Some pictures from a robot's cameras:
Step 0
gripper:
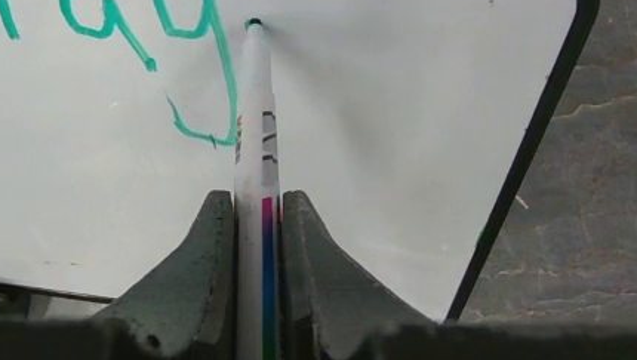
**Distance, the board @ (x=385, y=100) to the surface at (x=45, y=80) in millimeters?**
roughly 114 mm

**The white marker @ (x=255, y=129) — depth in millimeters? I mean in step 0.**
roughly 151 mm

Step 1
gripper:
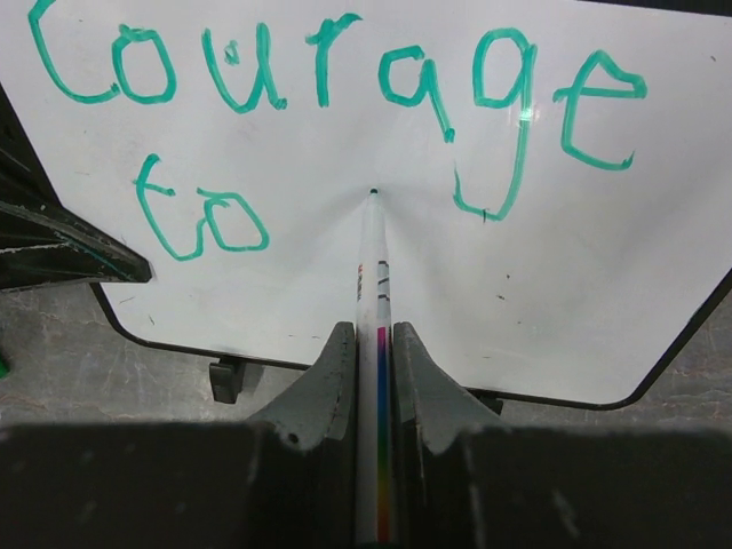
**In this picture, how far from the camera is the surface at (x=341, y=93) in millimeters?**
roughly 168 mm

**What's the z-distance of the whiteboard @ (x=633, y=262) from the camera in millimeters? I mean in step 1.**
roughly 198 mm

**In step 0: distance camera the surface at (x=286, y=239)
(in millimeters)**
roughly 114 mm

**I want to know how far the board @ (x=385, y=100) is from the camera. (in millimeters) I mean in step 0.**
roughly 207 mm

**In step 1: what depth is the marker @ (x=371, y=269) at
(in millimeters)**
roughly 155 mm

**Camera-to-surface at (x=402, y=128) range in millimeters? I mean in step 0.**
roughly 216 mm

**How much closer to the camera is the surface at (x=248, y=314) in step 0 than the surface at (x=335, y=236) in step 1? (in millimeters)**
108 mm

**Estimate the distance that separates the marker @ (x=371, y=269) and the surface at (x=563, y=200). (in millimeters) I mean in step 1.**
roughly 82 mm

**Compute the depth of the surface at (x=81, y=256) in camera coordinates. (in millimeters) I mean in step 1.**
roughly 234 mm

